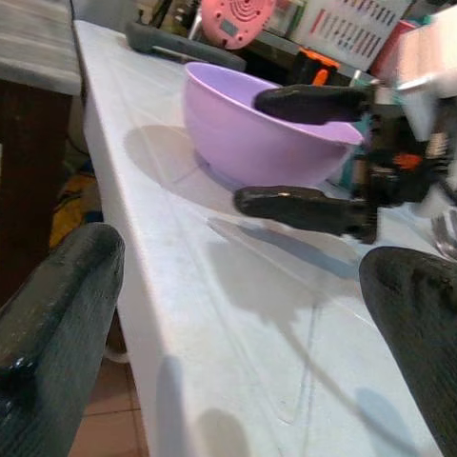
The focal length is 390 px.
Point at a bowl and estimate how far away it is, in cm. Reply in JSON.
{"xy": [253, 148], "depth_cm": 25.6}
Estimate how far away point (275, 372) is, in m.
0.169
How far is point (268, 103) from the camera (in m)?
0.274
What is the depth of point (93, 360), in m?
0.083
